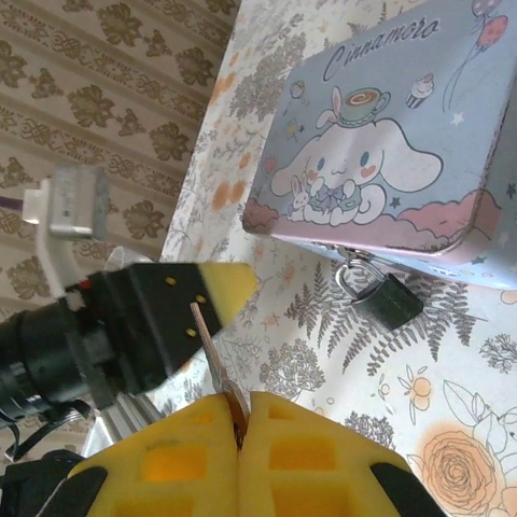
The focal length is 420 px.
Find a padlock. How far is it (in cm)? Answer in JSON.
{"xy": [386, 302], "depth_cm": 24.3}
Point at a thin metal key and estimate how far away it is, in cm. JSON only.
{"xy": [240, 411], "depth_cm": 8.1}
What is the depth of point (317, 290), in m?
0.33
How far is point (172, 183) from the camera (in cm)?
73.3
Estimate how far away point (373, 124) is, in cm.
21.6
